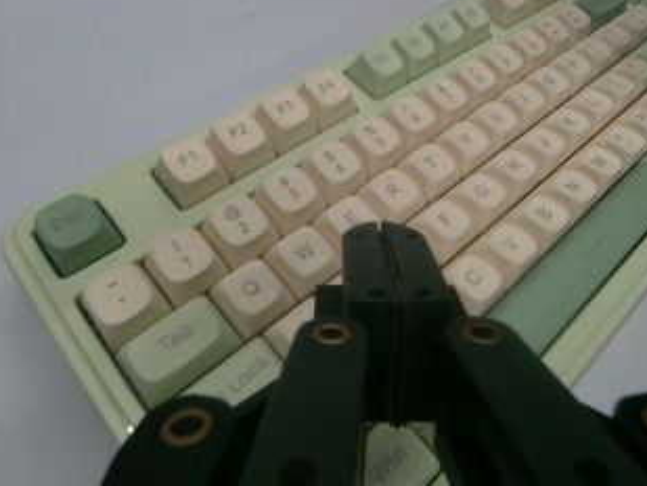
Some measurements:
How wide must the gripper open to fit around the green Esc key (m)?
0.02 m.
